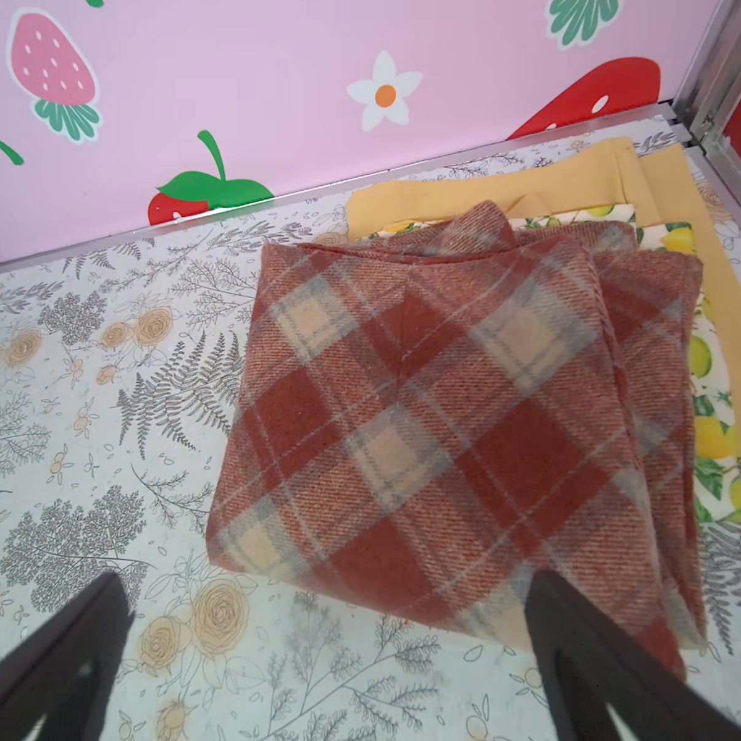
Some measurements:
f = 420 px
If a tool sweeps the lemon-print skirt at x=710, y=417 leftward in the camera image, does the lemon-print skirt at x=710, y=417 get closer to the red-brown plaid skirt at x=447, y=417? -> yes
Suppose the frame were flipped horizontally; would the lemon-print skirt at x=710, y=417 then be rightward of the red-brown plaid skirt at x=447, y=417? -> no
